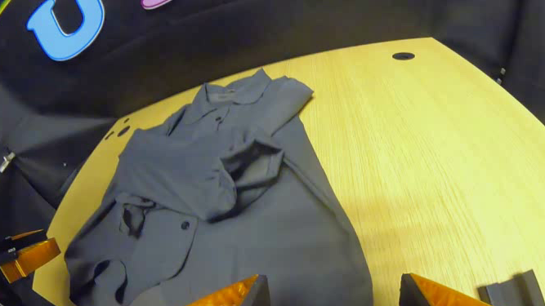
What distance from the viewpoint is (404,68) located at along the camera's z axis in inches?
17.73

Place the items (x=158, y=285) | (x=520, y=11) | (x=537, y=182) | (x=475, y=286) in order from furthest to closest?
(x=520, y=11), (x=158, y=285), (x=537, y=182), (x=475, y=286)

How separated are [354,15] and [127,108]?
784 millimetres

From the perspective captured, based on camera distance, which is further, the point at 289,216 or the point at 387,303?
the point at 289,216

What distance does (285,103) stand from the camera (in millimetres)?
451

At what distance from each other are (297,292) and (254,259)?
0.199 feet

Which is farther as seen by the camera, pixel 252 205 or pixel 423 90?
pixel 423 90

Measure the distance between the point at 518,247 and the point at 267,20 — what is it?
0.685 meters

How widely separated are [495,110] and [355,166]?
238mm

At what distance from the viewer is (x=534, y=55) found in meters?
0.360

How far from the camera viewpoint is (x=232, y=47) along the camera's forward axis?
0.652m

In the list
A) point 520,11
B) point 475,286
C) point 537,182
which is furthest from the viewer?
point 520,11

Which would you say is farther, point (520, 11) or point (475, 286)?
point (520, 11)

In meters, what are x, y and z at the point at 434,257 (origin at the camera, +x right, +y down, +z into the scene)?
(0.130, 0.099, 0.170)

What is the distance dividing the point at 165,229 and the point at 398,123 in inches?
13.86

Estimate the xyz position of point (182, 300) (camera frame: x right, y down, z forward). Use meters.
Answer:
(-0.104, 0.168, 0.223)

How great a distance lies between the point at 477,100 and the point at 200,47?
65.4cm

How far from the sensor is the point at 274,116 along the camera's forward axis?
17.28 inches

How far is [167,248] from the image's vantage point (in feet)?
0.942

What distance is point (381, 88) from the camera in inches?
16.43

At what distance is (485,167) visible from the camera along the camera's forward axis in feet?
0.699

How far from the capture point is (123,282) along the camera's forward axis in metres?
0.267

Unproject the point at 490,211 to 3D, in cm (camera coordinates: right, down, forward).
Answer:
(19.9, 6.1, 17.5)
